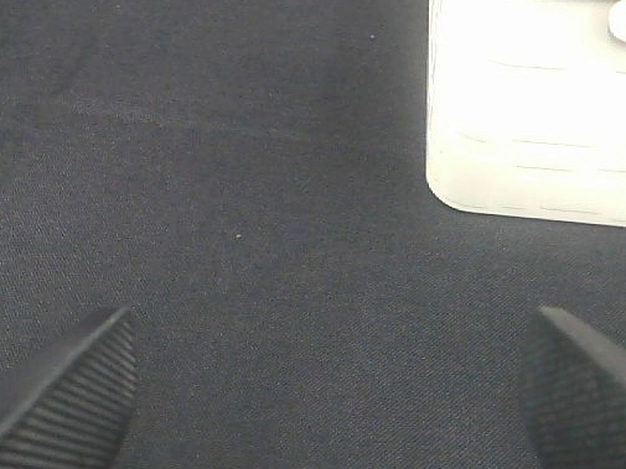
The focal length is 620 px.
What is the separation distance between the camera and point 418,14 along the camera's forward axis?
587 millimetres

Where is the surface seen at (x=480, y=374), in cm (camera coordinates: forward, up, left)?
(37.5, -8.3, -10.0)

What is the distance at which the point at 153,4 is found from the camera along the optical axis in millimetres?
601

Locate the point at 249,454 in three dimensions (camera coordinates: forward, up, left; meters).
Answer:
(0.352, -0.120, 0.034)

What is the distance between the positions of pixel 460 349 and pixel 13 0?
536 millimetres

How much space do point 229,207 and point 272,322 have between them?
0.10 m

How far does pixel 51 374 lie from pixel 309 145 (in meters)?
0.40

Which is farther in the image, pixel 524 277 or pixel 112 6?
pixel 112 6

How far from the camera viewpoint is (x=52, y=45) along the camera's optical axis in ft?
1.85

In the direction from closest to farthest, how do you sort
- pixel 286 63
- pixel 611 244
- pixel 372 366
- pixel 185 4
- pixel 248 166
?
1. pixel 372 366
2. pixel 611 244
3. pixel 248 166
4. pixel 286 63
5. pixel 185 4

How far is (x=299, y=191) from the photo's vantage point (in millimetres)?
460

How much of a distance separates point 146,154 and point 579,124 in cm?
31.2

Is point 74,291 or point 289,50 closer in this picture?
point 74,291

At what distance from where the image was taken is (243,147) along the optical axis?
487mm

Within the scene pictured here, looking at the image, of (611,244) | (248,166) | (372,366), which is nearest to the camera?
(372,366)

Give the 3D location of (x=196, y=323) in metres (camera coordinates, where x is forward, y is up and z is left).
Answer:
(0.399, -0.056, 0.073)

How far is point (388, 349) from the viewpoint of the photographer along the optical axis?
38.5 centimetres

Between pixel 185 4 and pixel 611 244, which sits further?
pixel 185 4

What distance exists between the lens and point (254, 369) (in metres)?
0.38

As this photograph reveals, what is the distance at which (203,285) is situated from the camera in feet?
1.36

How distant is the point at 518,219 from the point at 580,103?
12.4cm

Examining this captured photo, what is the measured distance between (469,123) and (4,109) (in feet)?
1.25

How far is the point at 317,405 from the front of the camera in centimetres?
36.7
